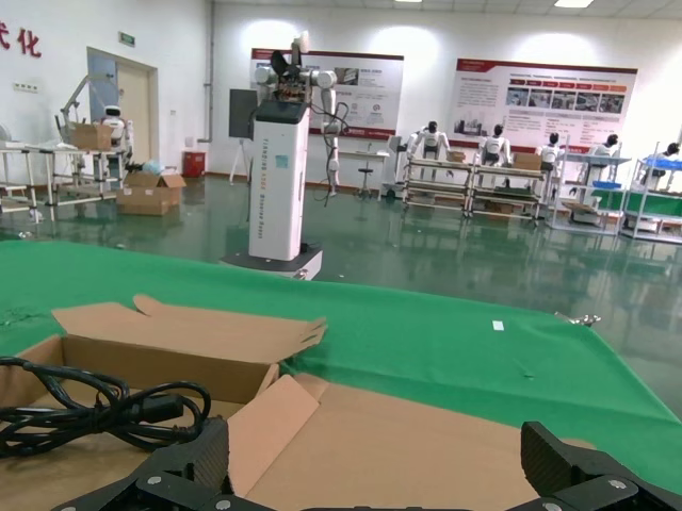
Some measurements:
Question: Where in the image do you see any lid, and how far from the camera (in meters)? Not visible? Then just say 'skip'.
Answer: x=405, y=446, 0.39 m

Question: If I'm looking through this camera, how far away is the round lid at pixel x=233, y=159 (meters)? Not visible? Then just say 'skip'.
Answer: skip

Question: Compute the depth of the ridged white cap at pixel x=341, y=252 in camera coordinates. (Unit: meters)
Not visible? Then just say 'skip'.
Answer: skip

